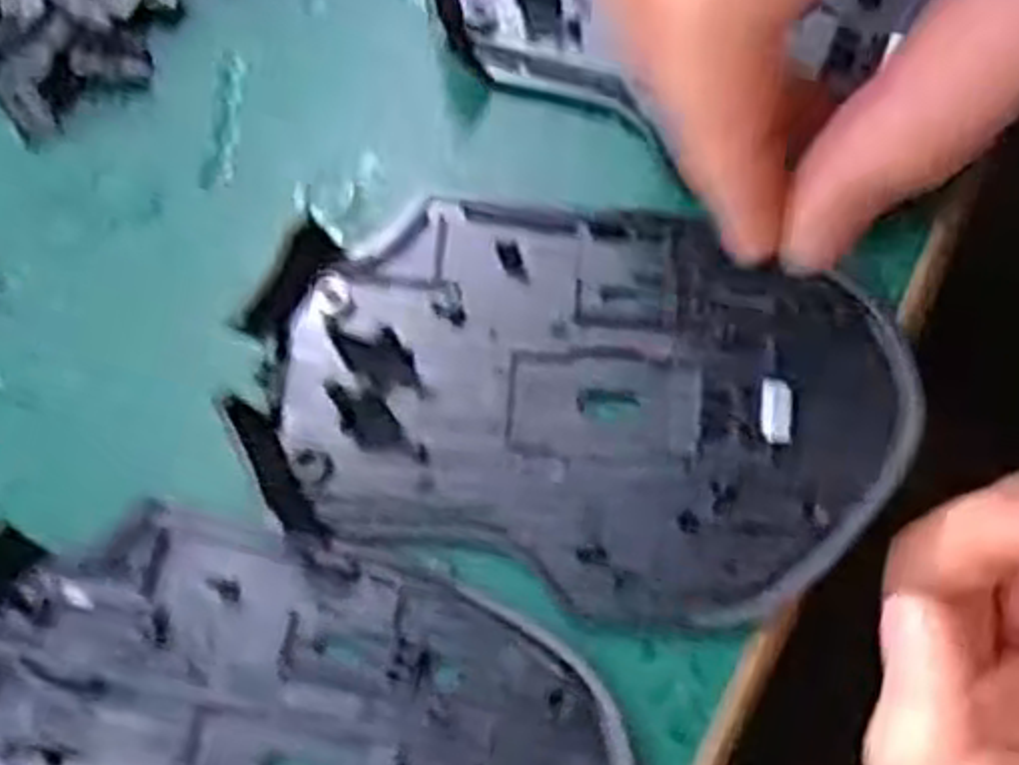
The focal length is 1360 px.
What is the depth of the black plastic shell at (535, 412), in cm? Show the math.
Edges: (251, 299), (890, 498)
Real size ≈ 11.8 cm
Size in pixels = √((890 − 251)² + (498 − 299)²) = 669 px
Depth = focal length × real size / size in pixels = 1360 × 11.8 / 669 = 24.0 cm
